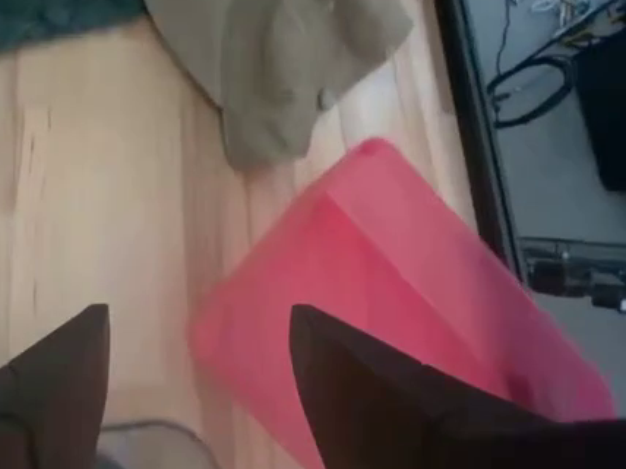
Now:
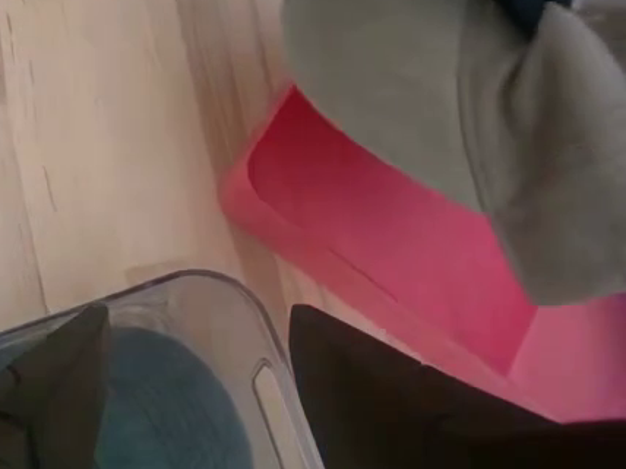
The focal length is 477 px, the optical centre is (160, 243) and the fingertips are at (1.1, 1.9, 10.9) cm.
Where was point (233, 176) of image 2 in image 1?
[204, 310]
